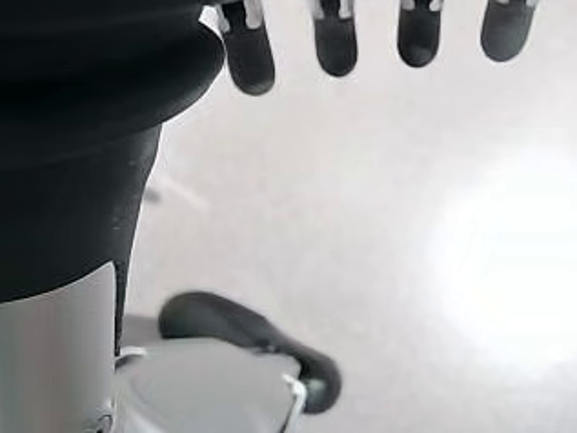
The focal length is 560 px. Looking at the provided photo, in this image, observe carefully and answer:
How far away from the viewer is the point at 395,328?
2.077ft

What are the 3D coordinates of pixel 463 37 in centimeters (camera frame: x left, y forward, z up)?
(-19.7, 59.7, 20.2)

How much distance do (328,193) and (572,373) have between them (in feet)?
1.099

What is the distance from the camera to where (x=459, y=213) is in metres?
0.612

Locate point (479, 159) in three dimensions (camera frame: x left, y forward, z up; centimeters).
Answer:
(-21.4, 60.4, 6.3)

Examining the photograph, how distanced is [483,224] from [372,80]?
20.5 centimetres

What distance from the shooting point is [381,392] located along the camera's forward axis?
0.640 meters

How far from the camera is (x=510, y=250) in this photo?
605 millimetres

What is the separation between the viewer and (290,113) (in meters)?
0.634

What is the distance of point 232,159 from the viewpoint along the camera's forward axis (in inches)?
25.51

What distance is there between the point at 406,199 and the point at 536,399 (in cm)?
26.1

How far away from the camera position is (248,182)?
647 mm

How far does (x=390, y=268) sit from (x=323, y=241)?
0.081m

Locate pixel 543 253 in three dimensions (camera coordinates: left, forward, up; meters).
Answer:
(-0.283, 0.600, -0.043)

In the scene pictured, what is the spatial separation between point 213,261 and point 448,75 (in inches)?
13.24

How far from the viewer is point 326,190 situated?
63.3 cm

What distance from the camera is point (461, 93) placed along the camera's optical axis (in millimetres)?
602

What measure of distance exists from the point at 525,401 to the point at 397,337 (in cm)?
15.6
